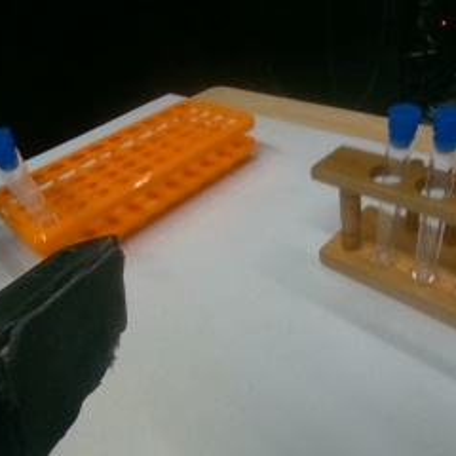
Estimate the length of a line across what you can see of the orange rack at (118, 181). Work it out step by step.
Actual span ≈ 23.6 cm
Edges: (18, 233), (253, 120)
Span in pixels = √((253 - 18)² + (233 - 120)²) = 261 px
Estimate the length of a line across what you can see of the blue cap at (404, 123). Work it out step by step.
Actual span ≈ 2.3 cm
Edges: (404, 103), (404, 147)
Span in pixels = 147 - 103 = 44 px
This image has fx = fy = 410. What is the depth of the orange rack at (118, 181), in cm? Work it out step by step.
Distance from the camera = focal length · actual span / span in pixels = 410 · 23.6 / 261 = 37.1 cm
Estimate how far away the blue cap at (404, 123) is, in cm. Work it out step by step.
Distance from the camera = focal length · actual span / span in pixels = 410 · 2.3 / 44 = 21.4 cm
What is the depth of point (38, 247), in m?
0.313
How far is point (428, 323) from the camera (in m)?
0.257
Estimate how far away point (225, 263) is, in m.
0.331
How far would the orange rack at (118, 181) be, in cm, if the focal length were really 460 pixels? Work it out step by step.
Distance from the camera = focal length · actual span / span in pixels = 460 · 23.6 / 261 = 41.6 cm
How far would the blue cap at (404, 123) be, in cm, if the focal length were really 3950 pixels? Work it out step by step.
Distance from the camera = focal length · actual span / span in pixels = 3950 · 2.3 / 44 = 206.5 cm
